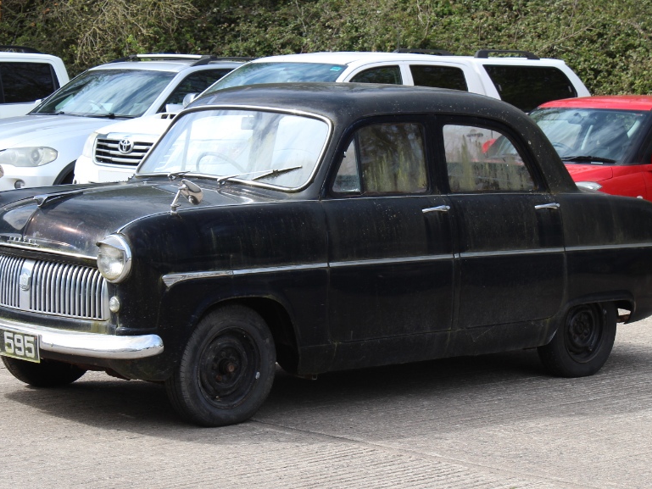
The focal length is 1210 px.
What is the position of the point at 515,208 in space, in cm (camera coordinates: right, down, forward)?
(112, -22, 715)

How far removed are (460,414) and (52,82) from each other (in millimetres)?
10579

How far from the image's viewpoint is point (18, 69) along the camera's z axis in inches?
610

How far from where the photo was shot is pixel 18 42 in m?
23.6

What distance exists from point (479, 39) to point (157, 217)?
48.3 feet

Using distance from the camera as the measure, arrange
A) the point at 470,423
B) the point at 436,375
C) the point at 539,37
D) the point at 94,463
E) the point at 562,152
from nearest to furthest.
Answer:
the point at 94,463 → the point at 470,423 → the point at 436,375 → the point at 562,152 → the point at 539,37

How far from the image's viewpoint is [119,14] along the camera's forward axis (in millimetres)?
22422

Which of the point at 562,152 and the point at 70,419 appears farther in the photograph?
the point at 562,152

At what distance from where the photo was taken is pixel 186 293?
5.76 metres

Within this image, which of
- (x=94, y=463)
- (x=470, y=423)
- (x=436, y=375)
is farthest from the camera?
(x=436, y=375)

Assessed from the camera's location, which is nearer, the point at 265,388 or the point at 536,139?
the point at 265,388

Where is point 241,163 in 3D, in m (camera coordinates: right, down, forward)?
(-0.47, -0.45, 6.68)

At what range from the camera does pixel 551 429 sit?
635cm

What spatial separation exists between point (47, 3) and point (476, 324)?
18.8 meters

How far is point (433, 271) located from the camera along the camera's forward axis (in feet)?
22.0

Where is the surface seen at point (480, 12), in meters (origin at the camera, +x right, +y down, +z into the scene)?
(2.59, -3.89, 20.30)

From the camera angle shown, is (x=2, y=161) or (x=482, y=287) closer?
(x=482, y=287)

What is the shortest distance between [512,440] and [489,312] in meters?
1.08

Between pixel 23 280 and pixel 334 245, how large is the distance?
1599mm

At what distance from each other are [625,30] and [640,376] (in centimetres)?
1165

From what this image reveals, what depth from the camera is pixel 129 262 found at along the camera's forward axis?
18.4 feet

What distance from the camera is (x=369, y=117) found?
6.70 m

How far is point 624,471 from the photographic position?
5.61 metres
